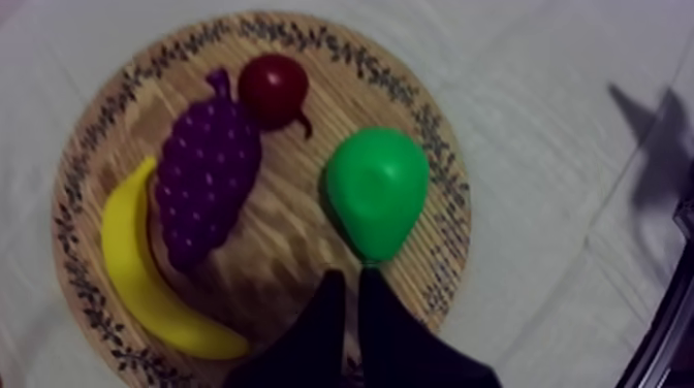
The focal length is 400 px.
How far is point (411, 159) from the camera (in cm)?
24.0
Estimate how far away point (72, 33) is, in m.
0.313
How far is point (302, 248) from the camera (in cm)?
29.0
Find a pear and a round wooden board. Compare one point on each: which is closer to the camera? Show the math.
Pear: pixel (377, 170), depth ~ 23.8 cm
Round wooden board: pixel (251, 287), depth ~ 28.0 cm
Comparison: 23.8 < 28.0
Answer: pear
